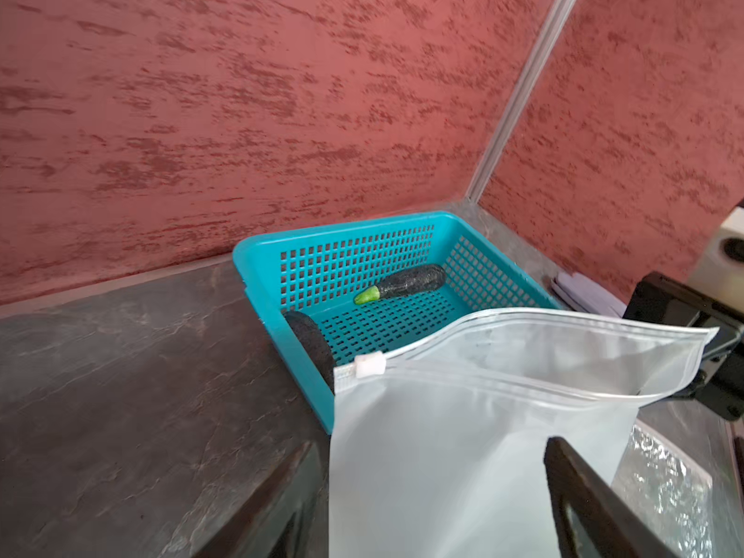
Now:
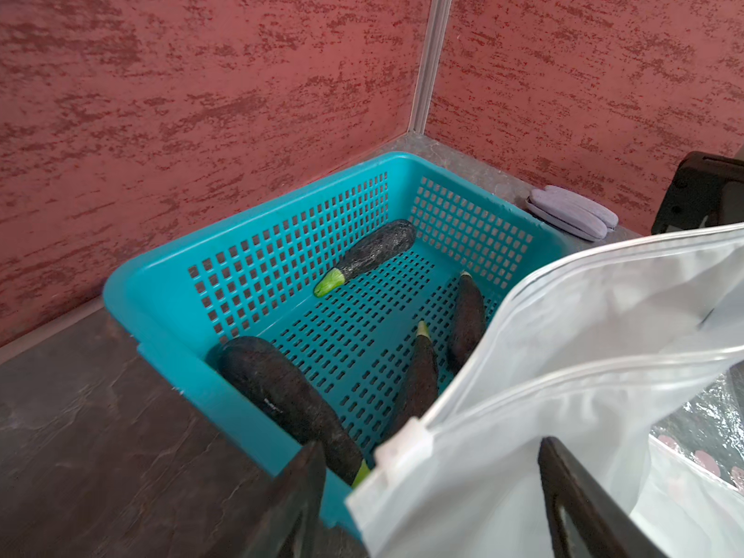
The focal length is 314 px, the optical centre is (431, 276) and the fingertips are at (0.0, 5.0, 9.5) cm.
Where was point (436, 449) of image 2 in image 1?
[387, 374]
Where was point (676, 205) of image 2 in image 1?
[637, 310]
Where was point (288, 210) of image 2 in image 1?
[354, 233]
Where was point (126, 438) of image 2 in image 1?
[203, 355]
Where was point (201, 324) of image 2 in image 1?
[275, 294]
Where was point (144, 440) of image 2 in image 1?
[213, 361]
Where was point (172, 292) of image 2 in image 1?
[268, 264]
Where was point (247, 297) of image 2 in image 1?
[308, 286]
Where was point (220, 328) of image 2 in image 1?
[284, 301]
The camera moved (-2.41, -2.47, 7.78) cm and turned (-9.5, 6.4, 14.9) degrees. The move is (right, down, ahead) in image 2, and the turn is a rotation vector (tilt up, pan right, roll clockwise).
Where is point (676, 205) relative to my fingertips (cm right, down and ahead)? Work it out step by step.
Same point in image 1: (637, 310)
Lens distortion: small
Without the rotation = (637, 310) rotated by (9.5, -6.4, -14.9) degrees = (587, 211)
Parallax in x = 587 − 676 = -89 px
Pixels from centre = 587 − 431 = 156 px
Depth = (focal length × move right − pixels from centre × move ahead) / parallax = (314 × (-2.41) − 156 × 7.78) / (-89) = (-756.74 − 1213.68) / (-89) = -1970.42 / (-89) = 22.1 cm
Right of the camera ≈ 17.3 cm
Down from the camera ≈ -4.7 cm
Offset = (right, down, depth) − fingertips = (17.3, -4.7, 22.1) − (0.0, 5.0, 9.5) = (17.3, -9.7, 12.6) cm
Would the fingertips close on that exact spot? no
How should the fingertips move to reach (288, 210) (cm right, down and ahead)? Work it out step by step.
Same point in image 1: (354, 233)
Lens distortion: small
Without the rotation = (354, 233) rotated by (9.5, -6.4, -14.9) degrees = (296, 204)
Parallax in x = 296 − 288 = 8 px, too small to triangulate
Estimated depth ≈ 29.0 cm
Right of the camera ≈ -13.2 cm
Down from the camera ≈ -5.7 cm
Offset = (right, down, depth) − fingertips = (-13.2, -5.7, 29.0) − (0.0, 5.0, 9.5) = (-13.2, -10.7, 19.5) cm
Would the fingertips close on that exact spot? no
